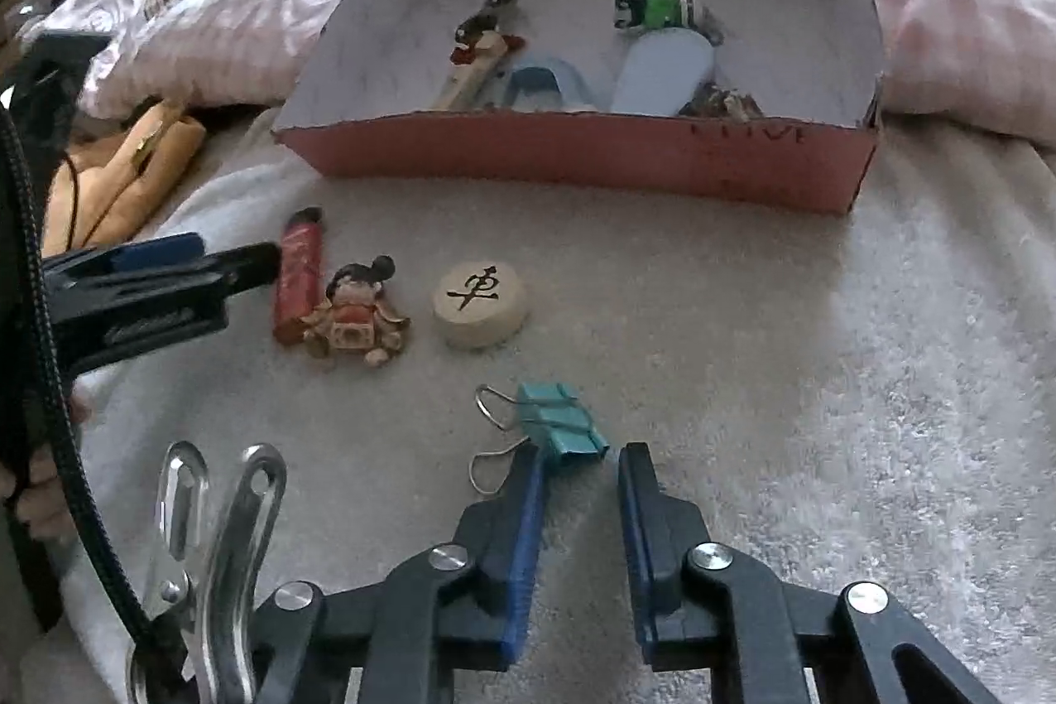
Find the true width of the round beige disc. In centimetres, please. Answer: 3.0
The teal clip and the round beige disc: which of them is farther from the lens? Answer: round beige disc
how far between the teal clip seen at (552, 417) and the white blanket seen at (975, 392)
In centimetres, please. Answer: 13.0
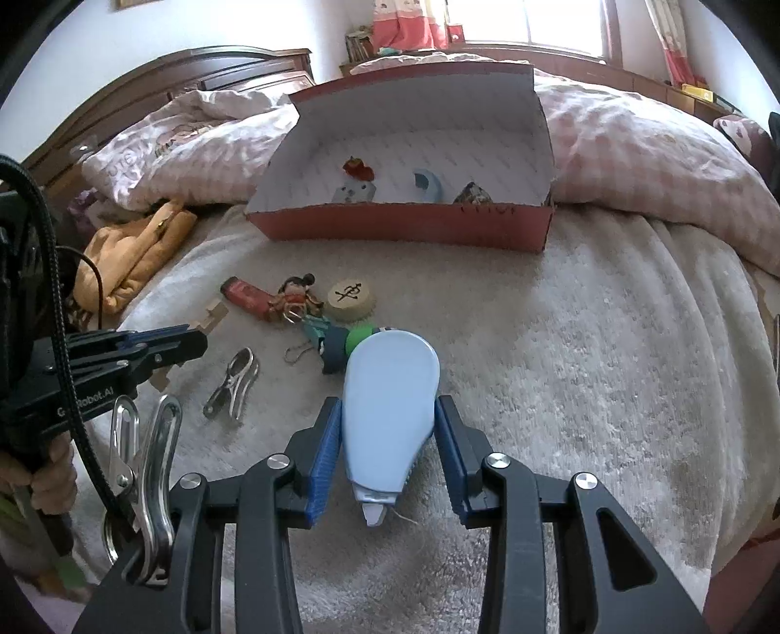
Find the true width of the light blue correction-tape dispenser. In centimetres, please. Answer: 3.4
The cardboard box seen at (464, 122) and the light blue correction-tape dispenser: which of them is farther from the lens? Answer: cardboard box
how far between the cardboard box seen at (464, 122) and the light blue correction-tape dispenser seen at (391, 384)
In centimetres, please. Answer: 30.4
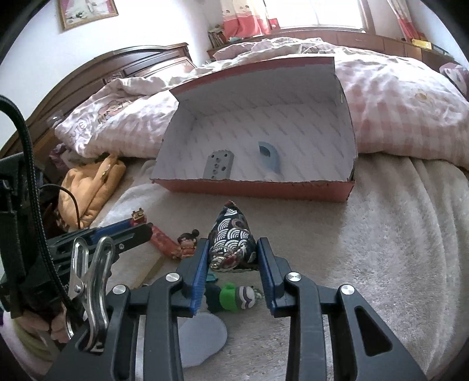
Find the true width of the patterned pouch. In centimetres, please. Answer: 2.8
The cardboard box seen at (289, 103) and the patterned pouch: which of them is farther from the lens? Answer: cardboard box
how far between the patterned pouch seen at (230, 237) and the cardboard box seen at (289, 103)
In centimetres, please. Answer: 25.3
